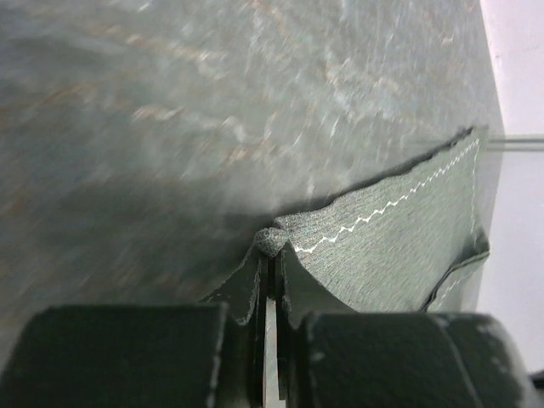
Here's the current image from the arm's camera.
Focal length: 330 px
the surface at (112,106) z-depth - 9.9 centimetres
the surface at (431,192) depth value - 33.2 centimetres
the surface at (393,129) minus the surface at (298,70) depth - 9.2 centimetres
the surface at (300,137) observed depth - 16.9 centimetres
